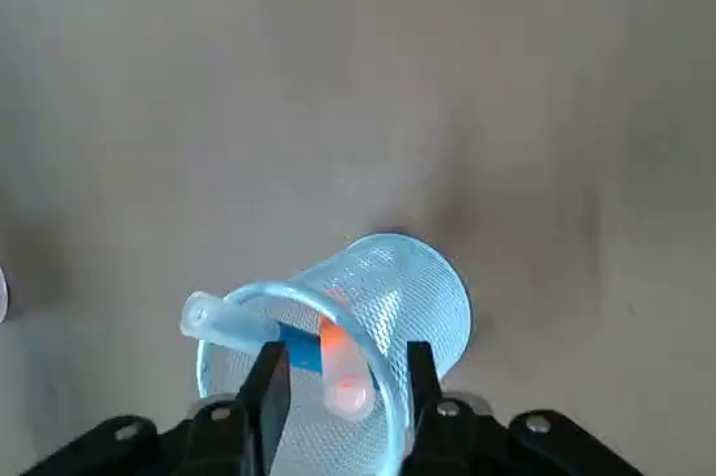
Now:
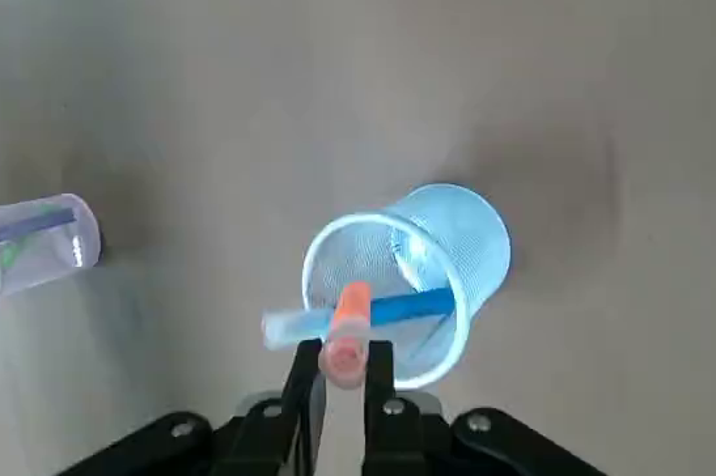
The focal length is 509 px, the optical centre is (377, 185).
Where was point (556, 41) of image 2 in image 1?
[519, 58]
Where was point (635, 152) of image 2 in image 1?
[620, 196]
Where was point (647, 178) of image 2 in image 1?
[635, 229]
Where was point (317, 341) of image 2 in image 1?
on the gripper
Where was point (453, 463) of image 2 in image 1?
on the gripper
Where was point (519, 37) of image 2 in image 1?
[473, 54]
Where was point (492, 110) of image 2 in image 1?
[444, 144]
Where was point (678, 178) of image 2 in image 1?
[675, 229]
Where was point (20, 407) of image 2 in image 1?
out of view
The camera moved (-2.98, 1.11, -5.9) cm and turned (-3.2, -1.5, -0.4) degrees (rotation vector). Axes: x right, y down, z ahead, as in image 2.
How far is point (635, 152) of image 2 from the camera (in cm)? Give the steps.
In image 1: (620, 196)
Lens distortion: small
With the camera's turn undone = (620, 196) rotated by (3.2, 1.5, 0.4) degrees = (637, 169)
Shift in y = 169 - 152 = 17 px
Pixels from centre = 169 - 185 = -16 px
Depth = (focal length * move down - pixels from centre * move ahead) / shift = (509 * 1.11 - (-16) * (-5.9)) / 17 = (564.99 - 94.4) / 17 = 470.59 / 17 = 27.7 cm
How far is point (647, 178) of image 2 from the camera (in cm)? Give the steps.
In image 1: (635, 229)
Lens distortion: small
With the camera's turn undone = (635, 229) rotated by (3.2, 1.5, 0.4) degrees = (651, 203)
Shift in y = 203 - 178 = 25 px
Pixels from centre = 203 - 185 = 18 px
Depth = (focal length * move down - pixels from centre * move ahead) / shift = (509 * 1.11 - 18 * (-5.9)) / 25 = (564.99 - (-106.2)) / 25 = 671.19 / 25 = 26.8 cm
